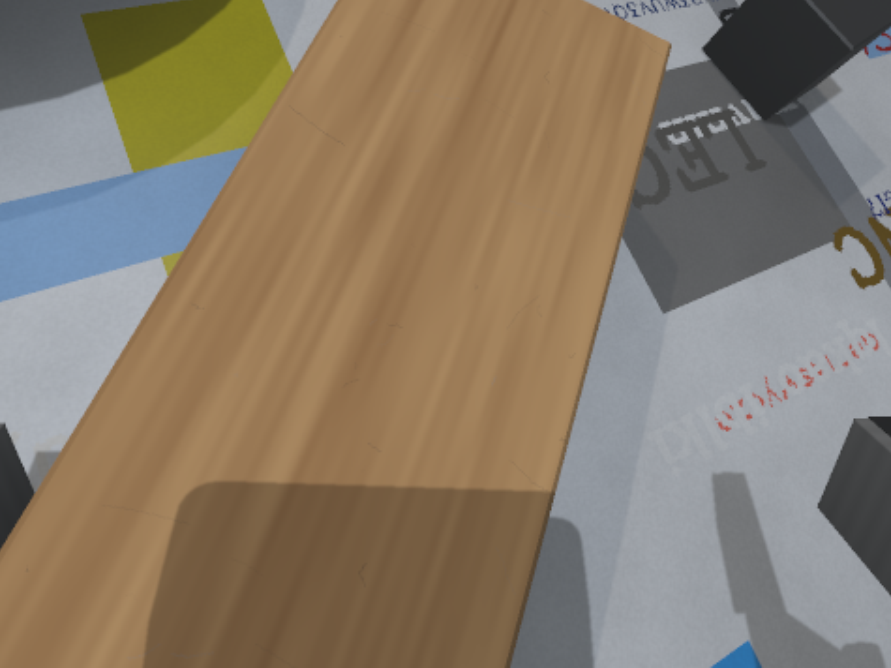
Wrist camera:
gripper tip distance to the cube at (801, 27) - 14 centimeters.
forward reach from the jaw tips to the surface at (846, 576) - 2 centimeters.
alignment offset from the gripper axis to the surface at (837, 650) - 8 centimeters to the right, 5 centimeters down.
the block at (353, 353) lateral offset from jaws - 1 centimeter to the left.
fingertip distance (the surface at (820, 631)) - 9 centimeters.
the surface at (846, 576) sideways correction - 8 centimeters to the right.
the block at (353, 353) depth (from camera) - 7 centimeters.
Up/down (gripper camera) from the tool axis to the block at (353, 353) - Up.
